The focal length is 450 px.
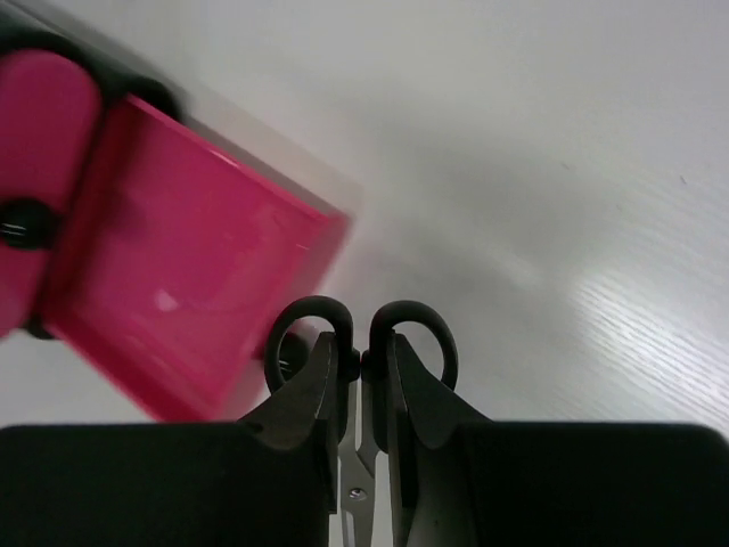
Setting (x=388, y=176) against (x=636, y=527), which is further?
(x=388, y=176)

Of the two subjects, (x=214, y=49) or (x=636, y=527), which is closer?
(x=636, y=527)

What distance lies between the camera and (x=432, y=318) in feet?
0.472

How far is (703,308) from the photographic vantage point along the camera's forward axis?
207 millimetres

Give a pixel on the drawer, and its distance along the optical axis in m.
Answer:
(171, 285), 0.308 m

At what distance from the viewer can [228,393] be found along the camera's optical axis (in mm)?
277

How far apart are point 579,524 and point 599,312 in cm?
21.7

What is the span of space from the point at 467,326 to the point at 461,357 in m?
0.017

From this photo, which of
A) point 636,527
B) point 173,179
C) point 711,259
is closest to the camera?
point 636,527

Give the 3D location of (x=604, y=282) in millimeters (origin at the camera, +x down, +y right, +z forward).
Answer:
(1, 115, 222)

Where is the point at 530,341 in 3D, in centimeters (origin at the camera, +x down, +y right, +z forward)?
(3.3, 8.3, 23.5)

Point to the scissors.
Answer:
(410,325)

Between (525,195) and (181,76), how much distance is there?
0.248 m

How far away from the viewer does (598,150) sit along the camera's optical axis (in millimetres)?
220

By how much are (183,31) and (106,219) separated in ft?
0.468

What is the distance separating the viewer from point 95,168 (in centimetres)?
28.1

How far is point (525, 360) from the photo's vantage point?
236mm

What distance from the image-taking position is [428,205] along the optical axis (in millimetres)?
252

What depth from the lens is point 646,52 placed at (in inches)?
8.32
